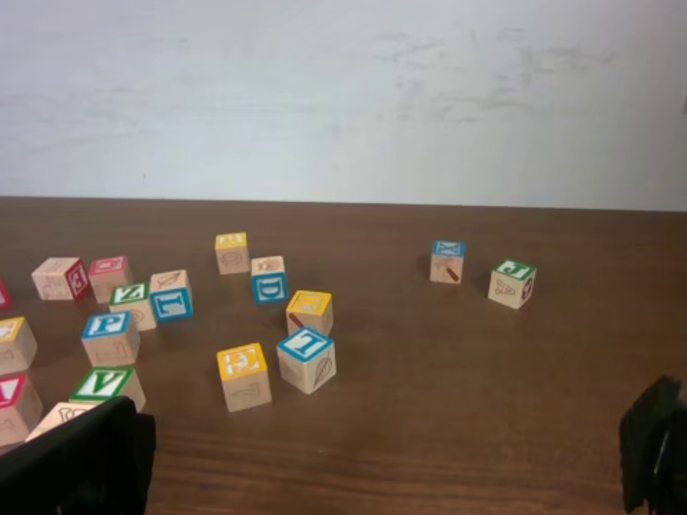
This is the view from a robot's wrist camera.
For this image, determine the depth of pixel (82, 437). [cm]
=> Approximately 7.5 cm
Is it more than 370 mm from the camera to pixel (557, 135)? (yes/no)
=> Yes
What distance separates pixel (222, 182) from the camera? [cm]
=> Approximately 65.3 cm
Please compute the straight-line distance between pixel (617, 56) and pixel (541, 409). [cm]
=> Approximately 43.8 cm
